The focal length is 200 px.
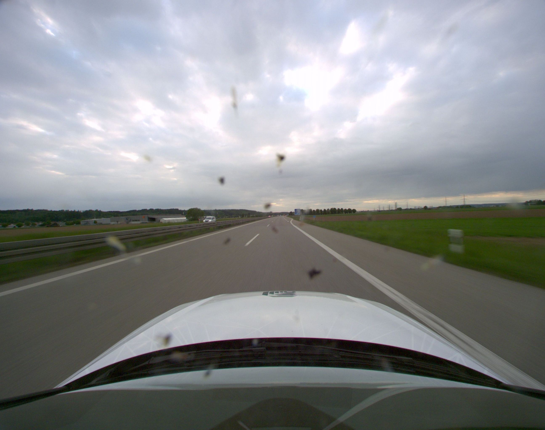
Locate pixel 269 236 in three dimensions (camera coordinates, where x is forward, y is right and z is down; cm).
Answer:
(1474, -46, 160)

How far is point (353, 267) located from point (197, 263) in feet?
15.6

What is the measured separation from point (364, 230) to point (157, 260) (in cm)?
1222

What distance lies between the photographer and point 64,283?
4.75m

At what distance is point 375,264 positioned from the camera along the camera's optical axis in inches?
239

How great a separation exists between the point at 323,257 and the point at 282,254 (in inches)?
60.0

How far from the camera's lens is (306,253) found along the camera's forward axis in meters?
7.94

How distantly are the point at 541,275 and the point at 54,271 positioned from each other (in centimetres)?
1200

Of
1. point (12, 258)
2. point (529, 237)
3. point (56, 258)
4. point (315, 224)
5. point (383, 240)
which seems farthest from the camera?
point (315, 224)

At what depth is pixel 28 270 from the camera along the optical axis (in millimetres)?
5730

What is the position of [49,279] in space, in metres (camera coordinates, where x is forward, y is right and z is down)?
(5.06, -5.62, 1.61)

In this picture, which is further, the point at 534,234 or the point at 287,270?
the point at 534,234

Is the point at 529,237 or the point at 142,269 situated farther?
the point at 529,237

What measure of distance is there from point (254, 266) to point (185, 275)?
186 cm

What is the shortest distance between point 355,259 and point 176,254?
6796 millimetres

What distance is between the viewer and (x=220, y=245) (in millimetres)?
10519

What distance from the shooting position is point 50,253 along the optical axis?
6179 millimetres

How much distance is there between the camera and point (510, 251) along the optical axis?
202 inches

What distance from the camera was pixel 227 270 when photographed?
567 cm

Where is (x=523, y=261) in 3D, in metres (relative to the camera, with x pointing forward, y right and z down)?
(4.54, 5.52, 1.04)

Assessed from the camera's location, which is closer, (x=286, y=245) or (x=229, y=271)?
(x=229, y=271)

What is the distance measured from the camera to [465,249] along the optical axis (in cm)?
631

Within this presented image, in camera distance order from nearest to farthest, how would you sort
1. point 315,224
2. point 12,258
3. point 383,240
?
point 12,258
point 383,240
point 315,224
